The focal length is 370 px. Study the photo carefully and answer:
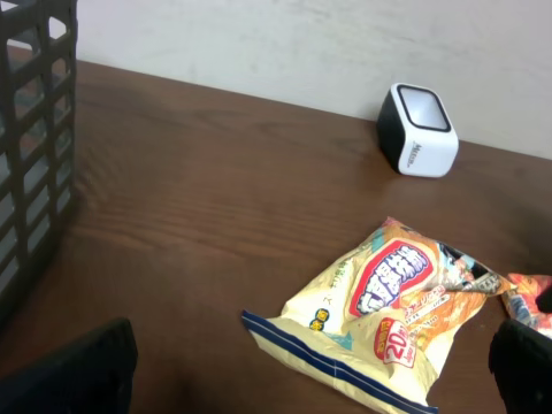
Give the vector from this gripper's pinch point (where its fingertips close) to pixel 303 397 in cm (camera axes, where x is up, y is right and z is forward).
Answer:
(-9.1, 1.0, 14.8)

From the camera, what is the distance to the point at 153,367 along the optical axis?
24.0 cm

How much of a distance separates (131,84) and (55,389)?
52.5cm

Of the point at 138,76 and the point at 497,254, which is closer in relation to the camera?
the point at 497,254

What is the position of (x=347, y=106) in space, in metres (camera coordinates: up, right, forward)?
(0.166, 0.119, 0.607)

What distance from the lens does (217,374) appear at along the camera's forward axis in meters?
0.244

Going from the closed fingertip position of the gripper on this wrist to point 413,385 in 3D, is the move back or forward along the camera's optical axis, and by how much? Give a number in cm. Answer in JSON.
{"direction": "forward", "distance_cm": 10.2}

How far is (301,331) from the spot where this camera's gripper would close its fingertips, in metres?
0.158

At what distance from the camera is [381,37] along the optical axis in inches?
21.29

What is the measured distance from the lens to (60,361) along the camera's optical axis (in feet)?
0.243

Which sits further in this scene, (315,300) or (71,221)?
(71,221)

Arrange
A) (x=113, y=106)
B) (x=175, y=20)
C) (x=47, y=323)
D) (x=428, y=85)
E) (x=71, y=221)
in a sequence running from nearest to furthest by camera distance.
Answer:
(x=47, y=323), (x=71, y=221), (x=113, y=106), (x=175, y=20), (x=428, y=85)

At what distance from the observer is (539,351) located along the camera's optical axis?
0.231ft

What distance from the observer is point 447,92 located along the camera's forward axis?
59.4cm

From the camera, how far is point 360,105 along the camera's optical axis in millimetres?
606

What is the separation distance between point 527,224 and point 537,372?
19.56 inches

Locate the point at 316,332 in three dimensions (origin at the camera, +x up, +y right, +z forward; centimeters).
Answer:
(-8.4, 2.8, 24.6)

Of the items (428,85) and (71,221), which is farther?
(428,85)

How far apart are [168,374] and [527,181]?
0.614 meters

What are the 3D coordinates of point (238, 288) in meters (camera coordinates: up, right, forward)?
(-0.065, -0.029, 0.301)

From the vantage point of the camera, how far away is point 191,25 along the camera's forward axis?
53.0cm

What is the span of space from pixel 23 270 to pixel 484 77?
2.131 ft

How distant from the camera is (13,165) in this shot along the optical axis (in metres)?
0.192

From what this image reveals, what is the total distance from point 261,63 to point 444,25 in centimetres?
27.8

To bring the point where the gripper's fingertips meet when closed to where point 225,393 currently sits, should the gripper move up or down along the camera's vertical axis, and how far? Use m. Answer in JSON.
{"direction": "down", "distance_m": 0.083}

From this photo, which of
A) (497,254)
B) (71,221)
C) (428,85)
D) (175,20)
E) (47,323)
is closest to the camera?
(47,323)

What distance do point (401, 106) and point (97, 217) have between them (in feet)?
1.272
